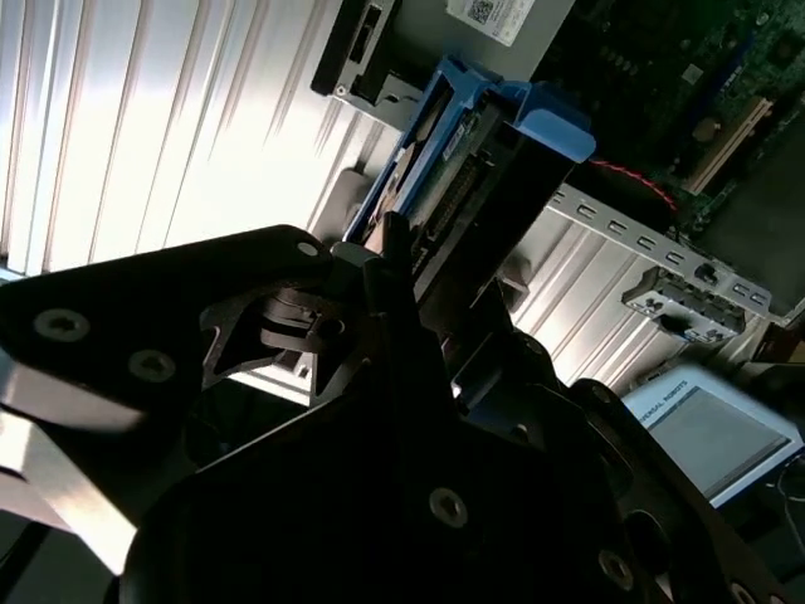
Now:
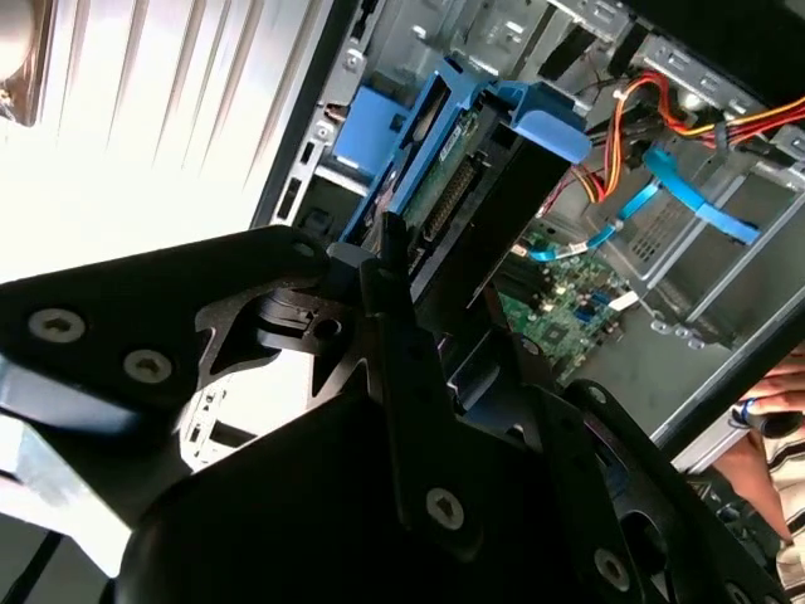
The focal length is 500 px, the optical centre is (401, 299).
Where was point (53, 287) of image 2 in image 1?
on the gripper
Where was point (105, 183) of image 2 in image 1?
out of view
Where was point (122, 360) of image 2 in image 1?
on the gripper
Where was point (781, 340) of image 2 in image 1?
out of view
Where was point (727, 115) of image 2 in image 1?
out of view
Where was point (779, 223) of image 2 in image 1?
out of view
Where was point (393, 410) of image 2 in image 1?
on the gripper
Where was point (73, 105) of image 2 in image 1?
out of view
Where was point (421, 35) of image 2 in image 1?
out of view
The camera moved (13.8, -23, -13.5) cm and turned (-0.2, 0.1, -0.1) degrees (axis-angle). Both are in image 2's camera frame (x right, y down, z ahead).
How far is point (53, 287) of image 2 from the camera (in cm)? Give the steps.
Same point in image 1: it moves with the camera, so can't triangulate
Estimated depth ≈ 7.2 cm
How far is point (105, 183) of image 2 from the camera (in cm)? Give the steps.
Same point in image 1: out of view, so can't triangulate
Estimated depth ≈ 44.7 cm
